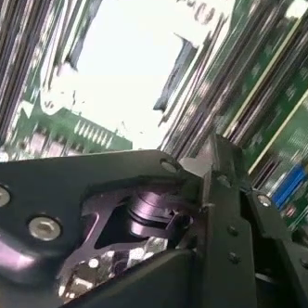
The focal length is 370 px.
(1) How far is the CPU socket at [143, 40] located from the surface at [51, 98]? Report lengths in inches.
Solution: 2.4 in
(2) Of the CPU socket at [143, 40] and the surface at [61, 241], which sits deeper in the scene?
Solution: the CPU socket at [143, 40]
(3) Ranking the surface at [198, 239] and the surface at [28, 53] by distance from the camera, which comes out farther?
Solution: the surface at [28, 53]
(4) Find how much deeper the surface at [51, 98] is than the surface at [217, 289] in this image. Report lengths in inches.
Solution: 5.4 in
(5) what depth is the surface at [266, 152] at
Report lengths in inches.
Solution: 8.0 in
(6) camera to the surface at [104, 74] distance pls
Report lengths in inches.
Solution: 7.6 in
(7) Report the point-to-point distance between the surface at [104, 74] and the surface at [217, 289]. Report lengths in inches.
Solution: 5.7 in
